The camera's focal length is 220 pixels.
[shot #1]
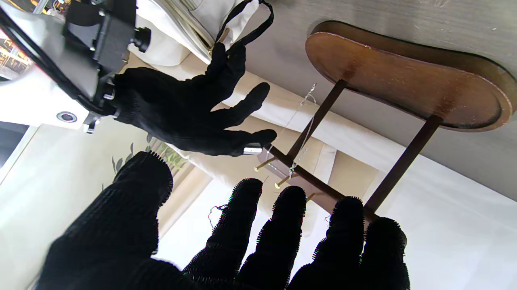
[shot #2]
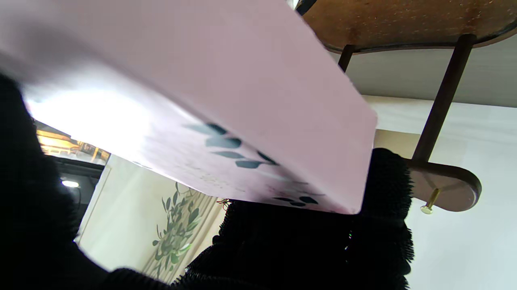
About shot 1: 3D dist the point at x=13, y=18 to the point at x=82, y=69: 4cm.
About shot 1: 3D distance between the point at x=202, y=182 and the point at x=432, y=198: 53cm.
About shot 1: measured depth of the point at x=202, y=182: 63cm.
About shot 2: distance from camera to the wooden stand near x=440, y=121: 21cm.
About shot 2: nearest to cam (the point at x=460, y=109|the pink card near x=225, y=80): The pink card near x=225, y=80.
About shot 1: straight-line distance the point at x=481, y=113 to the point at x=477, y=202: 29cm.
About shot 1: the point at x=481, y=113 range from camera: 21cm.
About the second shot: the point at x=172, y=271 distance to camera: 72cm.
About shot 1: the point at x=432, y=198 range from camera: 43cm.
